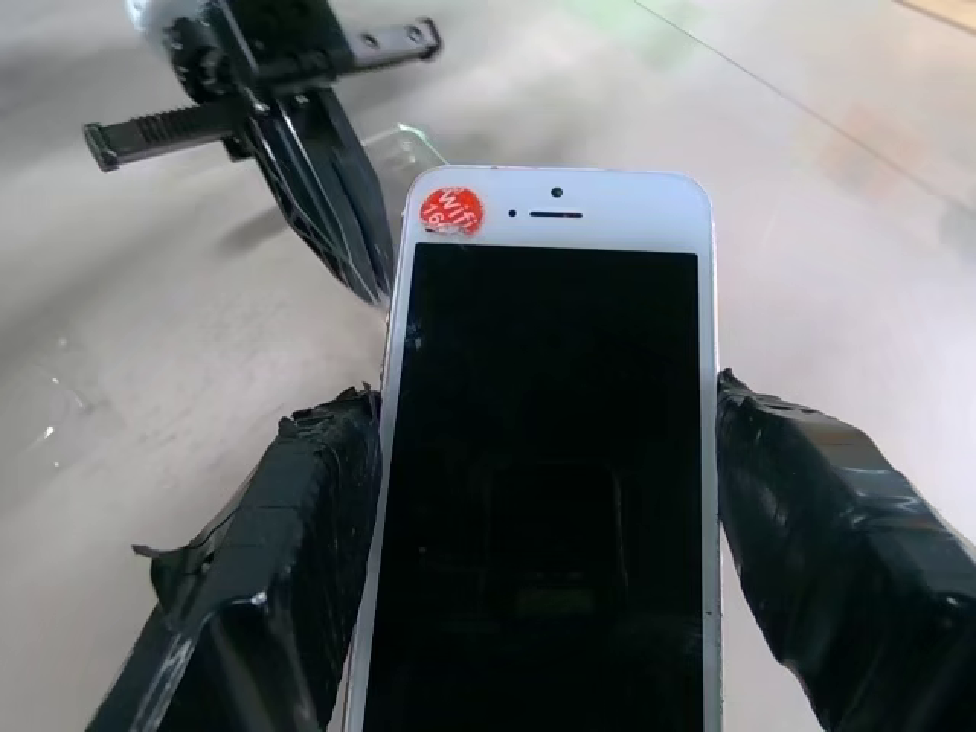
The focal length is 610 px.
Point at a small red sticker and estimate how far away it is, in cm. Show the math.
Position in the image: (449, 212)
Edge pixels: (420, 208), (484, 212)
Size in pixels = sqrt((484 - 420)^2 + (212 - 208)^2) = 64 px
Actual size: about 1.1 cm
Distance from the camera = focal length * actual size / size in pixels = 610 * 1.1 / 64 = 10.5 cm
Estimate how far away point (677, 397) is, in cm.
9.4
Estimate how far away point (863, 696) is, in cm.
6.0
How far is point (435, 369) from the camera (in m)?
0.098
